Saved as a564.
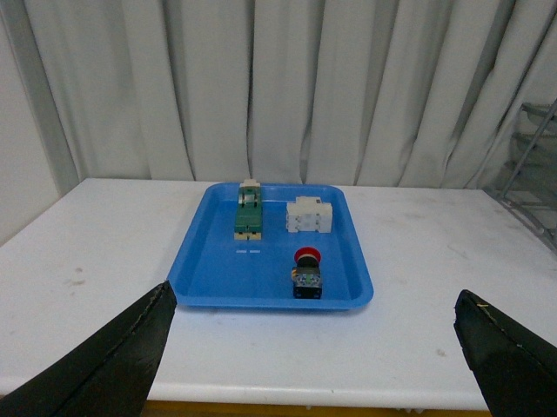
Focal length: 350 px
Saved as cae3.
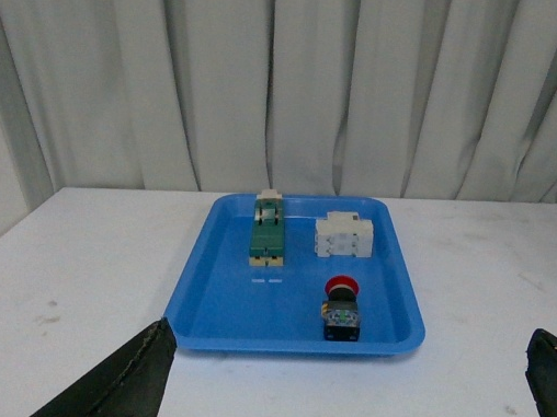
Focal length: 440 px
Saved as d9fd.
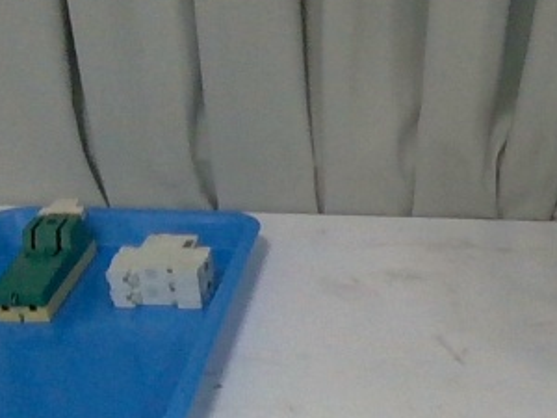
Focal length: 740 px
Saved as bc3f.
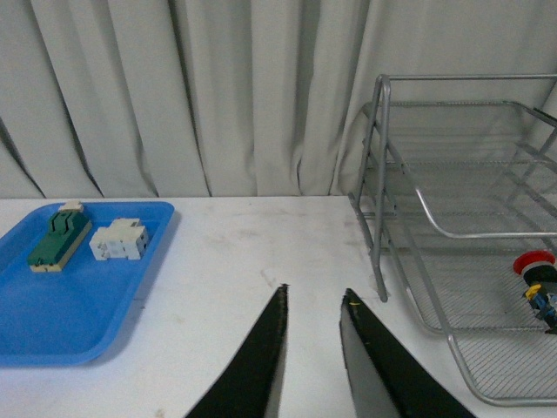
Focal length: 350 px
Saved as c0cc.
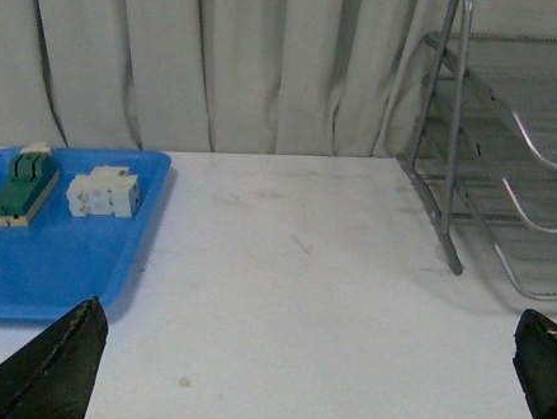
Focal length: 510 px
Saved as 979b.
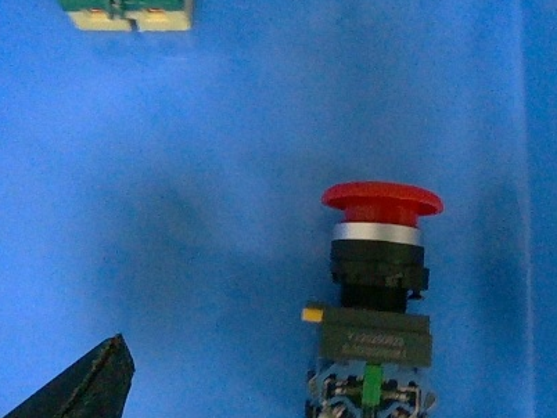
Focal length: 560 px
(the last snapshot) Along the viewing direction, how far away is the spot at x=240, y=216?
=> 20 cm.
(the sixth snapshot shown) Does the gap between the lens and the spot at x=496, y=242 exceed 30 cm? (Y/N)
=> N.
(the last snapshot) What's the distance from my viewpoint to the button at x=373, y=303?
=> 16 cm.
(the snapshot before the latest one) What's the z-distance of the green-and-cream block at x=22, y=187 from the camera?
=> 59 cm.
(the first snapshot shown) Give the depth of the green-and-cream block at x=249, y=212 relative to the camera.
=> 58 cm.
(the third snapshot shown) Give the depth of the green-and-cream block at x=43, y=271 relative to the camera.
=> 63 cm.
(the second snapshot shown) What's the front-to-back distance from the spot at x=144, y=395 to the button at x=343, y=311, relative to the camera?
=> 35 cm.
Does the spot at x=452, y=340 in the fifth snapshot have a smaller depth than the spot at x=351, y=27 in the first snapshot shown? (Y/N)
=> Y.
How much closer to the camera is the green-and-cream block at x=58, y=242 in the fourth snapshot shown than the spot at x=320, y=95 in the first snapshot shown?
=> 9 cm.
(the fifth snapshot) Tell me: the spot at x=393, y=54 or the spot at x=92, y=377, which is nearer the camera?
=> The spot at x=92, y=377.
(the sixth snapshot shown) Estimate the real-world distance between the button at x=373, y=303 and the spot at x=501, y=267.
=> 6 cm.
